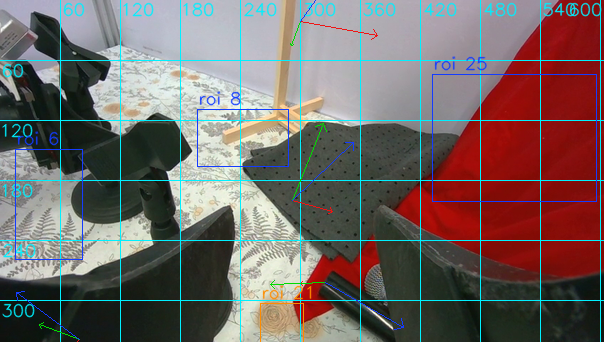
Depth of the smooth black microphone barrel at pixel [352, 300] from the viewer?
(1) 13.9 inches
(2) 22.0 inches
1

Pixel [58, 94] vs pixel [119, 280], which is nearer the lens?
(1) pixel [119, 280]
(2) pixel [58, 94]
1

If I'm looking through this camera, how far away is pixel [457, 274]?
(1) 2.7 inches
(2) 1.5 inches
1

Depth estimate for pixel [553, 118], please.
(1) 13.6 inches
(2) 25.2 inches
1

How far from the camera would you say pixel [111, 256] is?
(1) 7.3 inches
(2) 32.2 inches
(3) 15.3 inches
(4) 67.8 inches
3

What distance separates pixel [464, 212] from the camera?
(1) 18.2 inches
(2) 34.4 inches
1

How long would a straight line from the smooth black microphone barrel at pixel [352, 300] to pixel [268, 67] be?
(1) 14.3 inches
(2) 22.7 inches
2

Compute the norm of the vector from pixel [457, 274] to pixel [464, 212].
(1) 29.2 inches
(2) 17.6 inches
2

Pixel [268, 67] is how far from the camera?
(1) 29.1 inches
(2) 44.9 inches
1

